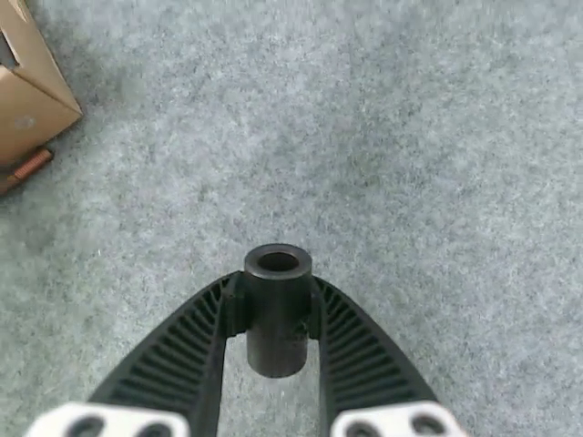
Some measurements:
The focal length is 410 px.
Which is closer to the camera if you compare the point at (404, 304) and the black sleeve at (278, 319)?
the black sleeve at (278, 319)
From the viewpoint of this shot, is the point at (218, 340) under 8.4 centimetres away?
no
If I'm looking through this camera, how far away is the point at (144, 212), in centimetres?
28.1 centimetres
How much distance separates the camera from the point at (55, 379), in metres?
0.267 metres
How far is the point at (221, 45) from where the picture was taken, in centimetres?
29.7 centimetres
